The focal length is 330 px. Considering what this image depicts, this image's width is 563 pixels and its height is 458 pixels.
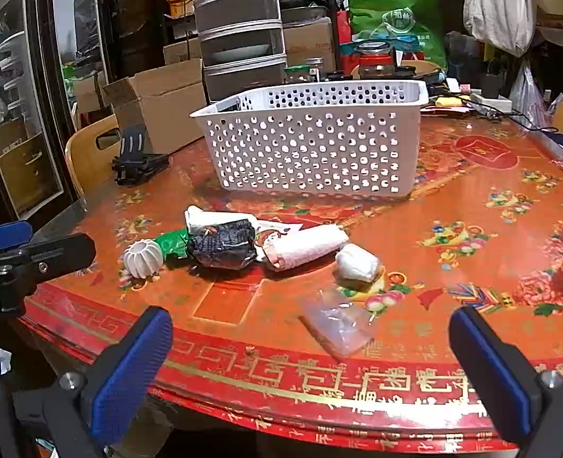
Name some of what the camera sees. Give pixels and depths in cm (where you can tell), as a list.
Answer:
- white ribbed ball [143,258]: 31.2 cm
- small white wad [357,263]: 26.7 cm
- clear bag [339,321]
- white perforated basket [315,140]: 36.0 cm
- pinkish roll [307,247]: 29.5 cm

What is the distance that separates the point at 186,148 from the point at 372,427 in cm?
70.3

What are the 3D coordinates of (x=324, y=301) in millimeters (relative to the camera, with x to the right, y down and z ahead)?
(34, 60, 261)

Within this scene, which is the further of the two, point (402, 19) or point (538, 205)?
point (402, 19)

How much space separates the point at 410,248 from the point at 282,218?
158 millimetres

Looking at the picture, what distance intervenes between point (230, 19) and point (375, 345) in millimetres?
822

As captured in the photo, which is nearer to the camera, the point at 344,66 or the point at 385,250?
the point at 385,250

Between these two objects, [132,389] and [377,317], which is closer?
[132,389]

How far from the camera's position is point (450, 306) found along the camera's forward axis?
0.233m

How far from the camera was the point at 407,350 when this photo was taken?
20.9cm

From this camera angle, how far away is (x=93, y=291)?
12.70 inches

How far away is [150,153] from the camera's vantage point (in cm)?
66.6

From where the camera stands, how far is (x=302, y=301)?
10.75 inches

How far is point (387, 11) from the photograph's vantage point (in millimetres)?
1043

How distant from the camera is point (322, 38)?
3.554ft

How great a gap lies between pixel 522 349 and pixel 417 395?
0.089m

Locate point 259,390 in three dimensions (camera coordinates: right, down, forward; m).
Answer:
(-0.017, 0.111, 0.205)

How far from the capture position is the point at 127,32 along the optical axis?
1130mm
